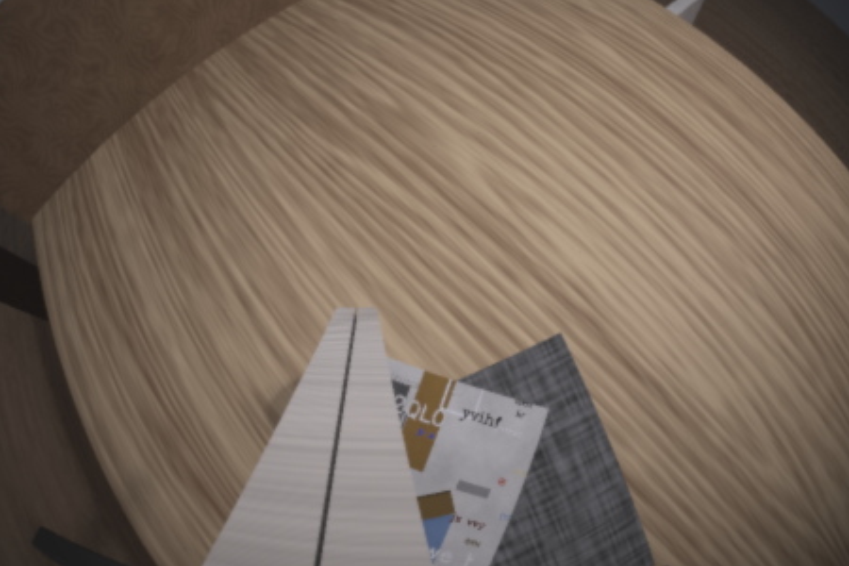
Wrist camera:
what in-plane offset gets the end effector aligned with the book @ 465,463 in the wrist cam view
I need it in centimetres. 6.7 cm to the right, 20.3 cm down
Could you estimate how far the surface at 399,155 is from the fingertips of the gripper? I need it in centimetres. approx. 31.1 cm
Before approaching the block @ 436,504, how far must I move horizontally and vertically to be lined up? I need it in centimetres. 4.3 cm to the right, 21.8 cm down
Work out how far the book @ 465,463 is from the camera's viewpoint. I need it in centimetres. approx. 28.7 cm
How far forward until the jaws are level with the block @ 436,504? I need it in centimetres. approx. 3.6 cm
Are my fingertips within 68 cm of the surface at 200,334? yes
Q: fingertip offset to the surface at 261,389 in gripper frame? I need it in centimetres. 11.3 cm to the left, 18.7 cm down, 13.0 cm forward
